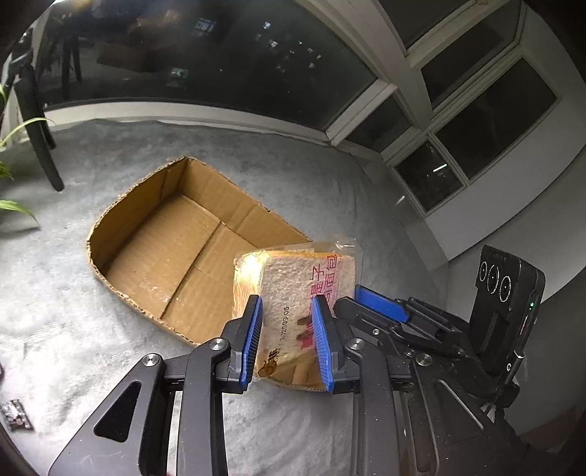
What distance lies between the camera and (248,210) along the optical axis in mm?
268

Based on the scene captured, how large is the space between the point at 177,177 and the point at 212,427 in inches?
10.23

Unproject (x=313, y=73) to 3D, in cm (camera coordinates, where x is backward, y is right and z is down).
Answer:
(-44.2, 6.1, -42.0)

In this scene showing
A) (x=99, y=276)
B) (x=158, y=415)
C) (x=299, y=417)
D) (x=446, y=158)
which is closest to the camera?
(x=158, y=415)

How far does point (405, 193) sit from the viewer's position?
1198mm

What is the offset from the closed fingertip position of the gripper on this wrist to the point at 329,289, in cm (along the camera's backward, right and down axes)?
(-1.9, 2.8, -0.3)

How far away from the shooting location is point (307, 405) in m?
0.219

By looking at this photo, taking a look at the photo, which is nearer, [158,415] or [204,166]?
[158,415]

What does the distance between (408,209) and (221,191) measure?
102.9 cm

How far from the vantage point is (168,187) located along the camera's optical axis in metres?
0.235

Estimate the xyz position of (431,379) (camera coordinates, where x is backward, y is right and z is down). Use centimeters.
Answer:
(-5.2, 4.6, 4.4)

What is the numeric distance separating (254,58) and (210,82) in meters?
0.102

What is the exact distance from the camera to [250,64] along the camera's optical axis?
345mm

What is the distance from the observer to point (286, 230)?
0.276 m

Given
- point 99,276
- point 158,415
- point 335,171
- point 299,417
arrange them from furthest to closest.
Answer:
point 335,171
point 299,417
point 99,276
point 158,415

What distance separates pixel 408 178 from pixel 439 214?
0.983ft

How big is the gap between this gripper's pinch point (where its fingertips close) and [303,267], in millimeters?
22

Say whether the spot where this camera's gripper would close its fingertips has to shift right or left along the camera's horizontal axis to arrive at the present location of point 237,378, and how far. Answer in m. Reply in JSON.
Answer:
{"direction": "left", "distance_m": 0.017}

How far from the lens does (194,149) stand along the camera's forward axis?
1.086 feet

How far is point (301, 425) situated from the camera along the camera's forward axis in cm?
19.9

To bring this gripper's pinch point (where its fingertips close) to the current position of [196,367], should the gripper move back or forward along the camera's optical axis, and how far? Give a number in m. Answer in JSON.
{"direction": "back", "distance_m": 0.068}

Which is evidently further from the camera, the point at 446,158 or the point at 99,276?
the point at 446,158

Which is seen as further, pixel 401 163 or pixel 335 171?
pixel 401 163

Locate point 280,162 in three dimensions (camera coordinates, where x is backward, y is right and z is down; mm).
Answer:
(-471, -18, -174)

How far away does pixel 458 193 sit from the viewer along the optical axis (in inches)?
40.81

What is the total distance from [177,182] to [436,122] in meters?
1.371

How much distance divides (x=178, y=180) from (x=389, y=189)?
949 millimetres
